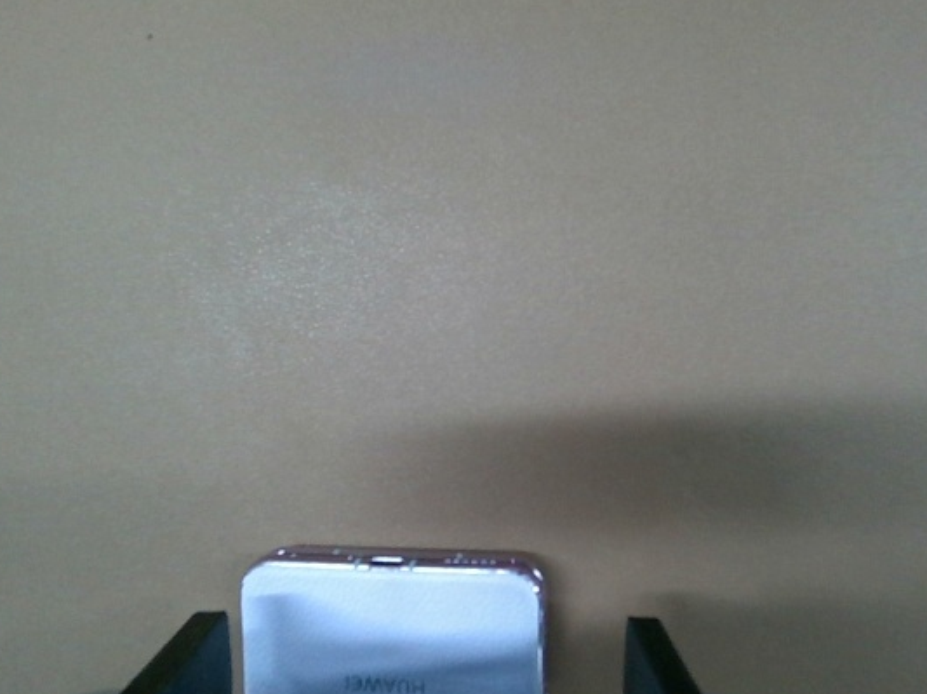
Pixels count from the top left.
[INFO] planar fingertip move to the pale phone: 0.4in left, then 0.5in down
